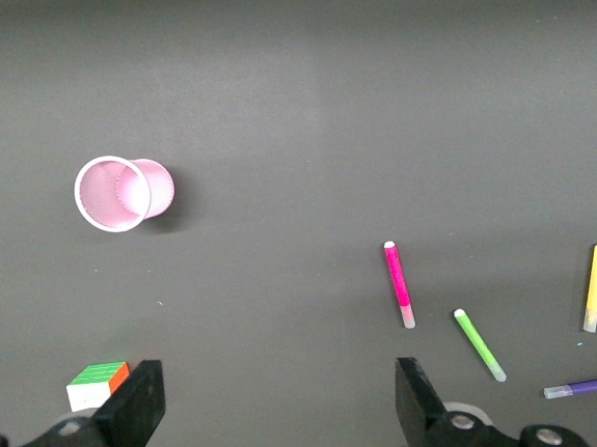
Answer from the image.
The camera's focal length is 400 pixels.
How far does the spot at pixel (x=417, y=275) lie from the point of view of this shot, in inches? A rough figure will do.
23 inches

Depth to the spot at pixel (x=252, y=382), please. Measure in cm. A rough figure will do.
62 centimetres

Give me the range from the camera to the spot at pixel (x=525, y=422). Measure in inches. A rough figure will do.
24 inches

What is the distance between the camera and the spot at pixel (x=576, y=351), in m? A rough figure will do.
0.59 metres

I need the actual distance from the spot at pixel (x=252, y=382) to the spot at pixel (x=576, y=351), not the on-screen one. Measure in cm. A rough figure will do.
49 centimetres

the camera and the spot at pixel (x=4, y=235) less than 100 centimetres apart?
Yep

